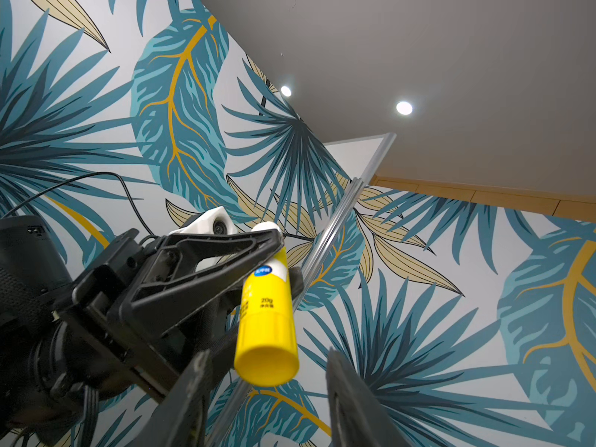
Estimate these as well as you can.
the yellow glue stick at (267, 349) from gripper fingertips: 0.6 cm
